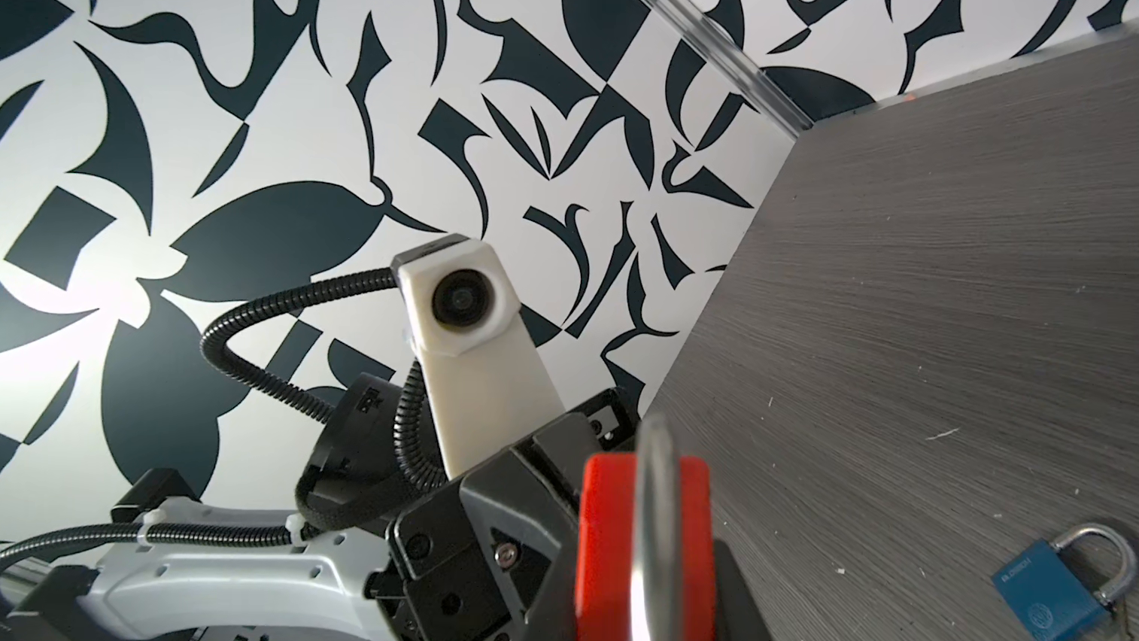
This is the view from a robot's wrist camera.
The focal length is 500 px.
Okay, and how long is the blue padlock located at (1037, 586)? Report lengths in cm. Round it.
6 cm end to end.
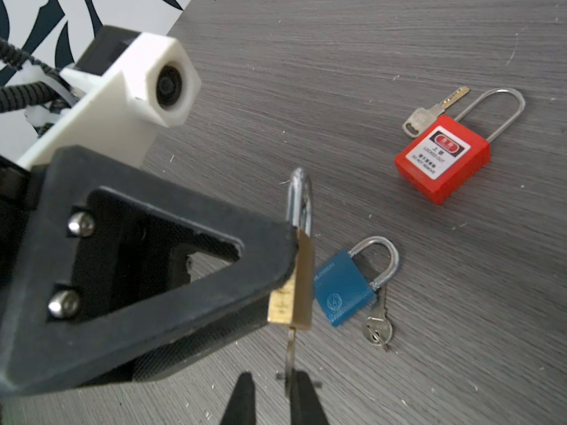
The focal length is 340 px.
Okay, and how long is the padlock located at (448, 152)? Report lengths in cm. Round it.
10 cm end to end.
